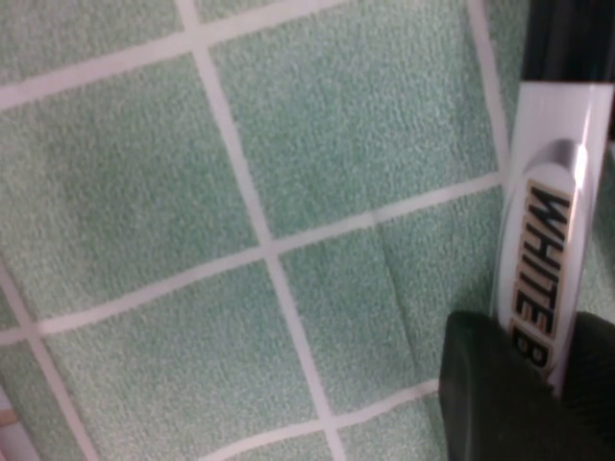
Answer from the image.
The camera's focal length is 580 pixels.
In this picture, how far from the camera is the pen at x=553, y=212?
0.098 m
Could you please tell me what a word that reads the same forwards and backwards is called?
A word that reads the same in both directions is called a palindrome.
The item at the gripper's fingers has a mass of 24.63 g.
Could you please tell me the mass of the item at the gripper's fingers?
24.63 g
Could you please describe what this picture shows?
A close-up view shows a white and black marker with partly visible dark lettering at the gripper's black fingers, above a green cloth with a white grid pattern.
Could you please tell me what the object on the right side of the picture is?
It is a white and black whiteboard marker.
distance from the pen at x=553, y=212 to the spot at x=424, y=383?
0.045 m
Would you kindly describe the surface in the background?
Green fabric with white grid lines
